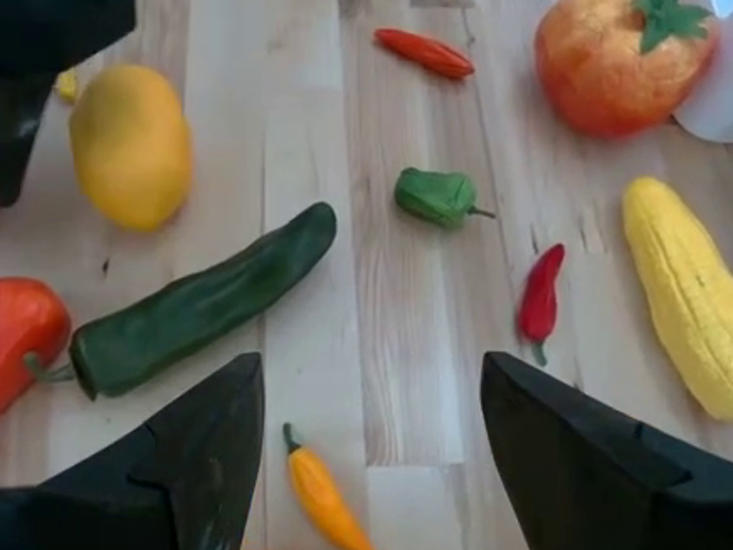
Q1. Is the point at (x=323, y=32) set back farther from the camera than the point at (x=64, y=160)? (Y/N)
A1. Y.

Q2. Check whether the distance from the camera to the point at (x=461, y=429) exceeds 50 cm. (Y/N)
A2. N.

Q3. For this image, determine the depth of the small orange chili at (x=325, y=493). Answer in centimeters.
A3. About 22.1 cm.

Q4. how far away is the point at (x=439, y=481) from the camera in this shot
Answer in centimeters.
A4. About 23.9 cm.

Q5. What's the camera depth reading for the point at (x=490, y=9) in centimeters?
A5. About 34.0 cm.

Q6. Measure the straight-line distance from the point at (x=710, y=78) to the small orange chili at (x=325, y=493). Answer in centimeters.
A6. About 27.9 cm.

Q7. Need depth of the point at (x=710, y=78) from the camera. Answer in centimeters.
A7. About 29.3 cm.

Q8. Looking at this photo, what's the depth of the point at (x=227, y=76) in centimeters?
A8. About 30.1 cm.

